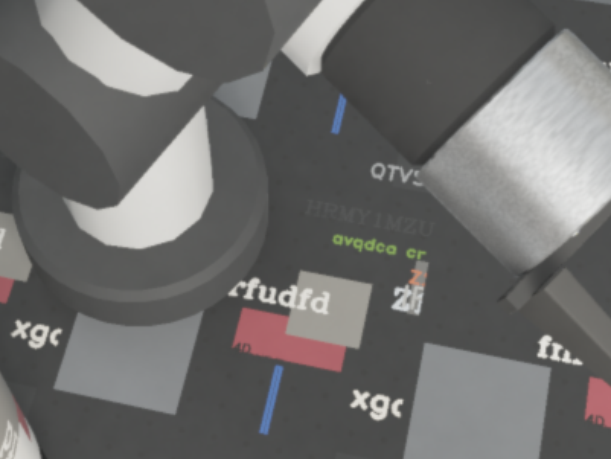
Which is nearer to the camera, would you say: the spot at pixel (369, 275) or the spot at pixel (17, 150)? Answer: The spot at pixel (17, 150).
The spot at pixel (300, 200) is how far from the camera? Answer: 25.2 in.
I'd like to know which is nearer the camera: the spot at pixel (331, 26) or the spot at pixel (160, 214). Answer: The spot at pixel (331, 26).
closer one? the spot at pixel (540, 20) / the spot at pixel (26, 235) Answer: The spot at pixel (540, 20).
